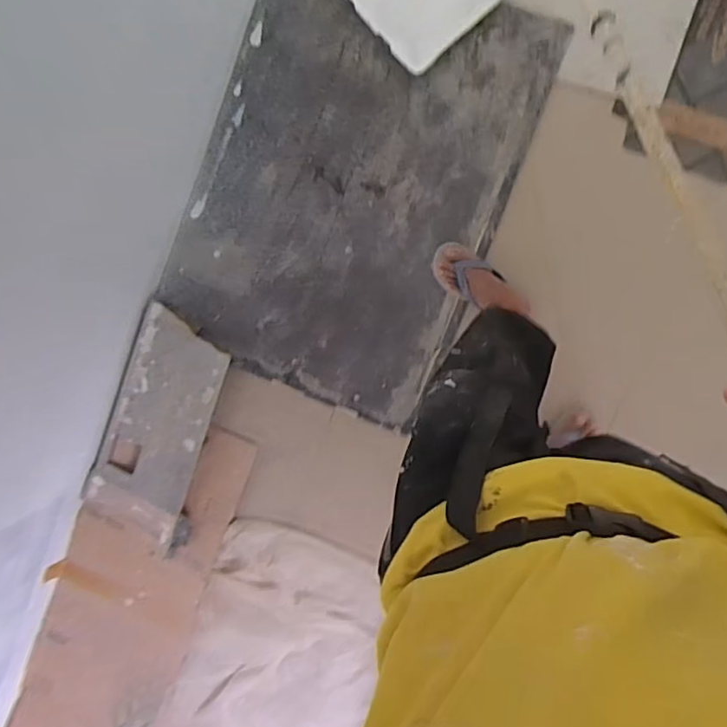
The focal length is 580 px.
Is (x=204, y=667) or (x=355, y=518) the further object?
(x=204, y=667)

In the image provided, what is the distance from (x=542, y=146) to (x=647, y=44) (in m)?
0.316

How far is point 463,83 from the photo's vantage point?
125.4cm

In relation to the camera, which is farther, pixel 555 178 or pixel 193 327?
pixel 193 327

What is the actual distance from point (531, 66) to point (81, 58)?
90.8 centimetres

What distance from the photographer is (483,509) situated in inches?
18.71

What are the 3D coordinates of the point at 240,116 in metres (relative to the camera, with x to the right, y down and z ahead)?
(-0.294, -0.599, 1.385)

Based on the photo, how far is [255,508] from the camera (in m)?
1.506

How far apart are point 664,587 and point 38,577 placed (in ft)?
5.724

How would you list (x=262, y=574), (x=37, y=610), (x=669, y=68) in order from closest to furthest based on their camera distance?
(x=669, y=68)
(x=262, y=574)
(x=37, y=610)

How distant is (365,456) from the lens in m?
1.423

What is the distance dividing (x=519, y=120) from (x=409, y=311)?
0.503 meters

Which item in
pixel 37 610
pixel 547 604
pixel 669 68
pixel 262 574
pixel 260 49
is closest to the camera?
pixel 547 604

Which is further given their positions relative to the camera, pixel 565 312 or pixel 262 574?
pixel 262 574

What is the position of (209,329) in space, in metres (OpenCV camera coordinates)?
(-0.365, -0.086, 1.434)

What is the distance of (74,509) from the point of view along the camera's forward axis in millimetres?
1633

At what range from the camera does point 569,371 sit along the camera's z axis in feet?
4.186

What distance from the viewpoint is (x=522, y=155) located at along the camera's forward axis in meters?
1.235

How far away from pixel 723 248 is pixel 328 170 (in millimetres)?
930

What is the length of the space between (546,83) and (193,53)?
807 mm

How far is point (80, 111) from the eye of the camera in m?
1.099

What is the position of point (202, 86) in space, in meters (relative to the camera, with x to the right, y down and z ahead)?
(-0.379, -0.661, 1.363)

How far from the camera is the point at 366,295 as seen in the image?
4.504 ft
